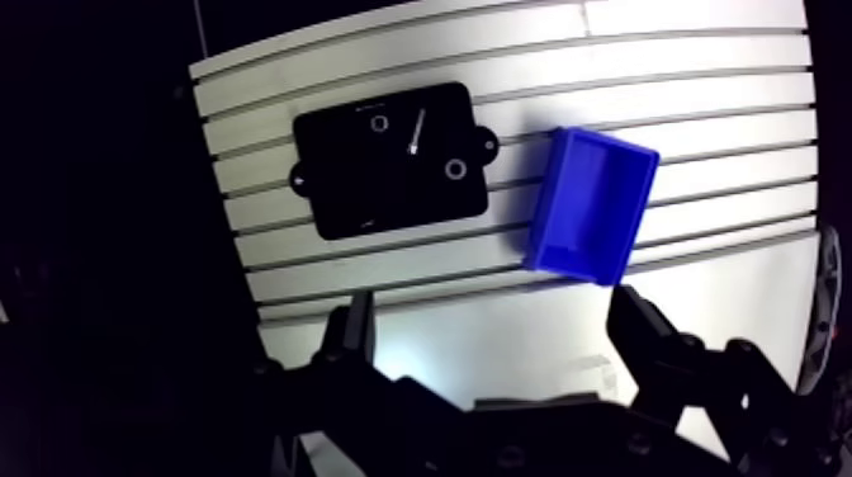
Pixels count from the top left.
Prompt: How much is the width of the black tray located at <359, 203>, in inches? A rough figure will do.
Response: 6 in.

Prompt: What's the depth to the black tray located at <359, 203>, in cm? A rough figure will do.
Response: 55 cm.

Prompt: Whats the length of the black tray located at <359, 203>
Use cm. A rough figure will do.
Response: 24 cm.

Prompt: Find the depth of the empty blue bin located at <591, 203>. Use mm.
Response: 538 mm.

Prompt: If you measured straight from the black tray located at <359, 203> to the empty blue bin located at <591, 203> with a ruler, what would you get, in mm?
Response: 269 mm.

